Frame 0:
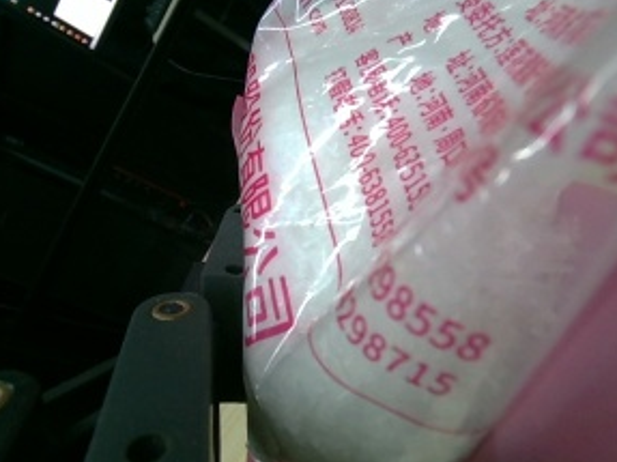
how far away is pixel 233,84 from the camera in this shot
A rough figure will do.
6 feet
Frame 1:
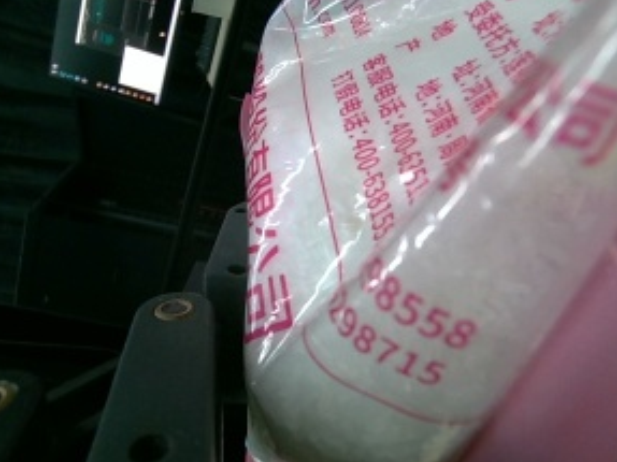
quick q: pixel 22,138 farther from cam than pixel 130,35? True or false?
True
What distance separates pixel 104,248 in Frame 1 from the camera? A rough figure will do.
6 feet
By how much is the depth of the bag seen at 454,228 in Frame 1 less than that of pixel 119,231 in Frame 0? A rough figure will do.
5 feet
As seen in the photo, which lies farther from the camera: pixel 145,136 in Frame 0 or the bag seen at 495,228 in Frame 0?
Pixel 145,136 in Frame 0
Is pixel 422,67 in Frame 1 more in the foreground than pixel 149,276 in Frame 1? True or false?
True
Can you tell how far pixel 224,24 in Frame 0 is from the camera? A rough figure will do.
5 feet
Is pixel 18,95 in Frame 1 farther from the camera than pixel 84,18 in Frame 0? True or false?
True
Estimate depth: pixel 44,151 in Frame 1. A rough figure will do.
7 feet
